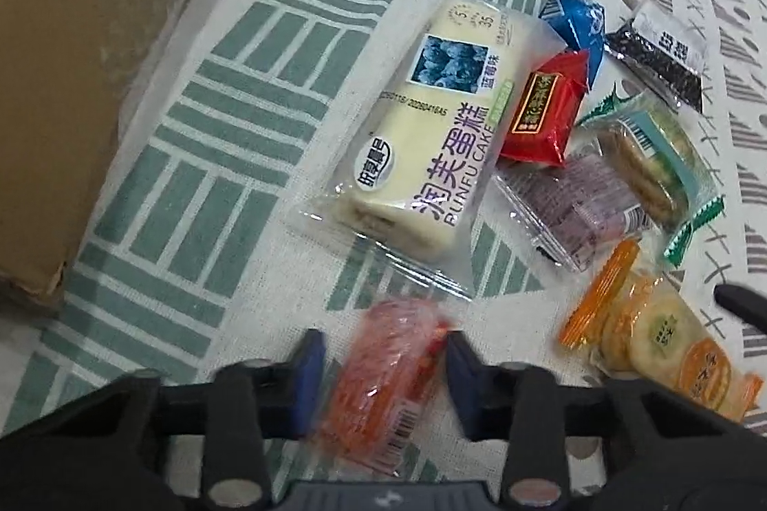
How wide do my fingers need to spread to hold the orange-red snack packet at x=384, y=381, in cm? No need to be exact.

3

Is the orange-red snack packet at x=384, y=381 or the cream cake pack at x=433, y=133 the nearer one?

orange-red snack packet

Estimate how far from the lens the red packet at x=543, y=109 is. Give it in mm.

195

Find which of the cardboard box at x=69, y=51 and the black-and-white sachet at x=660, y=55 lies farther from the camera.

black-and-white sachet

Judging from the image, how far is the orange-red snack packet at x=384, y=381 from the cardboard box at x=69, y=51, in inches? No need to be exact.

5

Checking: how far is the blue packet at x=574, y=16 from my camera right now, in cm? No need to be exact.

22

